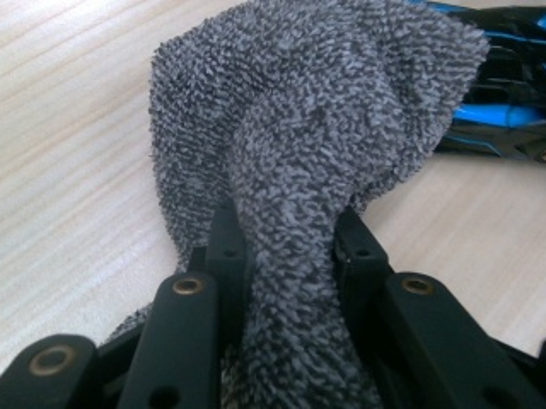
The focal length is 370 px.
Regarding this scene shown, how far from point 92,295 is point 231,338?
7.9 centimetres

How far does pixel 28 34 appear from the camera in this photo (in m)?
0.153

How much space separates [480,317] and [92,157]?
16.9 cm

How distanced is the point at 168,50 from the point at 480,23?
0.453 feet

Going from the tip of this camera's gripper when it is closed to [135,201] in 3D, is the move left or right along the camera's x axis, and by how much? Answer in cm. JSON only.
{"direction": "left", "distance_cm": 5.4}

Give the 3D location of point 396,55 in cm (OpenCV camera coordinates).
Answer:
(3.0, -3.7, 9.3)

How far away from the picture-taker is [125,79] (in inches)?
6.14

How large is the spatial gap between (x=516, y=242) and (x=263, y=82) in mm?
143

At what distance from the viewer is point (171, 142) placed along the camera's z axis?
0.097 m

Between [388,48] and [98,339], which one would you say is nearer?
[388,48]

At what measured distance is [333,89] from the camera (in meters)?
0.083

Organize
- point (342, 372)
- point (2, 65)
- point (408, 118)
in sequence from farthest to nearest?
1. point (2, 65)
2. point (408, 118)
3. point (342, 372)

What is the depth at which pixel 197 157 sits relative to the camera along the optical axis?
0.098 metres

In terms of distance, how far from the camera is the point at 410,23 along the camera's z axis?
0.305 ft

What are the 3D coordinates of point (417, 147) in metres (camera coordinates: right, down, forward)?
(0.034, -0.014, 0.090)

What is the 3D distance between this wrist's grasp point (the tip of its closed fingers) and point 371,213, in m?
0.062

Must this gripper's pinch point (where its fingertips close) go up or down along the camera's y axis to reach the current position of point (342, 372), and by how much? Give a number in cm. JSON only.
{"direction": "down", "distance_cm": 2.0}

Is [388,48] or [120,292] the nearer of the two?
[388,48]

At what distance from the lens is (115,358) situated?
0.062m

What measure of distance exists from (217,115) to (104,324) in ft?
0.281

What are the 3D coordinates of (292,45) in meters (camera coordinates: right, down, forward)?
(0.004, -0.038, 0.088)

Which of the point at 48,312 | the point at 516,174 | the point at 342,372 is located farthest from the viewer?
the point at 516,174

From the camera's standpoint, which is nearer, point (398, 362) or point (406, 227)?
point (398, 362)

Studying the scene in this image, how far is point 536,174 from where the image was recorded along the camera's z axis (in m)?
0.185

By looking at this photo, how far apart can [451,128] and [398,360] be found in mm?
119

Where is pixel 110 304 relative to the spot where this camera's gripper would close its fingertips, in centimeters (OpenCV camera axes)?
(-5.9, 2.8, 1.4)

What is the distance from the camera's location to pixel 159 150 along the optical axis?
0.325ft
